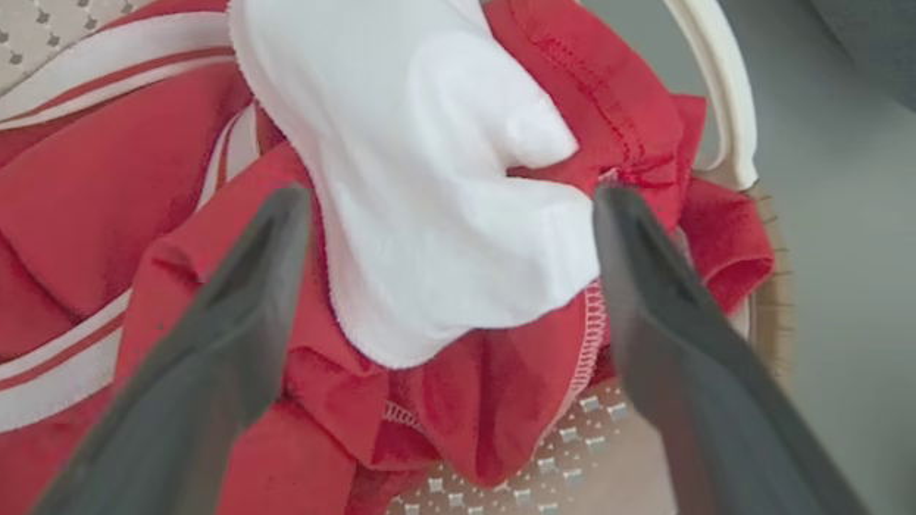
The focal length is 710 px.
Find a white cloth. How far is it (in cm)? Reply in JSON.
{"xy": [409, 111], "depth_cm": 17.1}
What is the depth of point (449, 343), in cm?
22.0
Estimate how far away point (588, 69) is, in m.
0.189
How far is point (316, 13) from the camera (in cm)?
18.7
